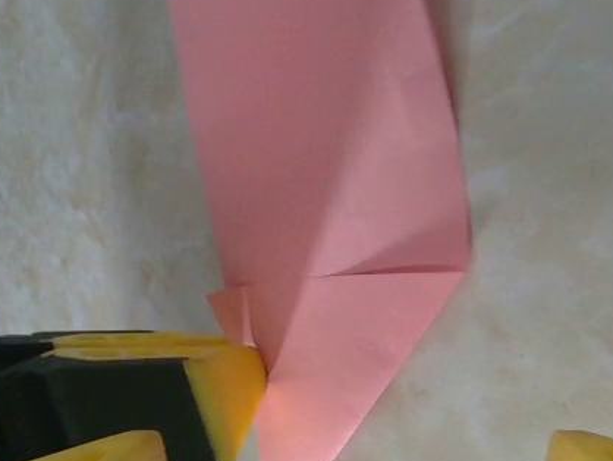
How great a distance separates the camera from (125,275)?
0.30m

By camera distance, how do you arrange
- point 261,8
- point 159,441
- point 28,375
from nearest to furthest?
point 159,441, point 28,375, point 261,8

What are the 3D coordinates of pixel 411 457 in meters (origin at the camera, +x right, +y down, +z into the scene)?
(0.029, 0.063, 0.156)

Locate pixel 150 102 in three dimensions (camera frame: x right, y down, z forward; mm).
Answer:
(-65, -54, 250)

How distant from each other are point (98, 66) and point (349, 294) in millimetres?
191

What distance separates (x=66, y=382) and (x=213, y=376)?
38 mm

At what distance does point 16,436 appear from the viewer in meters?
0.14

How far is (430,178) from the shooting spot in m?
0.14

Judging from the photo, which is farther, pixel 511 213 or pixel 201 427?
pixel 201 427

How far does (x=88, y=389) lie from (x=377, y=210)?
0.281 ft

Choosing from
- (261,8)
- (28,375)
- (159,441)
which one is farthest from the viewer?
(261,8)

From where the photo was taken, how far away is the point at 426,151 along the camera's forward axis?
0.454ft

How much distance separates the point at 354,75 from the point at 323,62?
0.01 m

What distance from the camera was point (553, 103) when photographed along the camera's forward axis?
4.38 inches

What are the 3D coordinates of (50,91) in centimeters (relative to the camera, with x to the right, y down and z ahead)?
(-14.8, -8.0, 34.8)

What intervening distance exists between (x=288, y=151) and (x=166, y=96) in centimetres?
8.2

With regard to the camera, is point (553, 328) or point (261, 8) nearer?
point (553, 328)

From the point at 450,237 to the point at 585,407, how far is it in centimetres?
4.7

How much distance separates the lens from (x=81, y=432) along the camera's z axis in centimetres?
14.4

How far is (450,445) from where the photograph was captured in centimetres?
14.5

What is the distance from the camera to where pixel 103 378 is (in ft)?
0.48

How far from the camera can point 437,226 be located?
138 mm

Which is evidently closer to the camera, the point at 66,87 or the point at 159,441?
the point at 159,441
